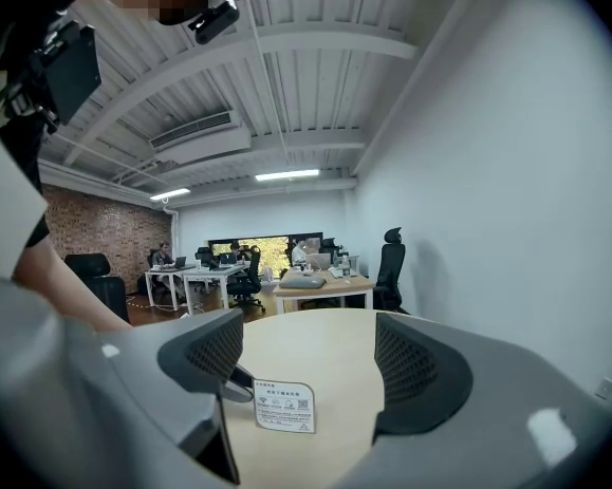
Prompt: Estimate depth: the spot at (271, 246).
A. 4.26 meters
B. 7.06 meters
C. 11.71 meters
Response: A. 4.26 meters

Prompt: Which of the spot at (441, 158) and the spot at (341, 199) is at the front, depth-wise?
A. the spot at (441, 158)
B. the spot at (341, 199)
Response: A. the spot at (441, 158)

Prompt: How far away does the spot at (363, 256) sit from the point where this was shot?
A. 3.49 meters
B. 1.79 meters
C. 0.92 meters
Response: A. 3.49 meters

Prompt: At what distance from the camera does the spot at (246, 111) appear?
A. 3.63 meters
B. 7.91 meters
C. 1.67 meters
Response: C. 1.67 meters

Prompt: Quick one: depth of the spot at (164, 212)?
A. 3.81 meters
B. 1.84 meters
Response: A. 3.81 meters

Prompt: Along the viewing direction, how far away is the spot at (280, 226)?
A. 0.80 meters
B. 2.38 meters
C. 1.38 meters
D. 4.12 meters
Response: D. 4.12 meters

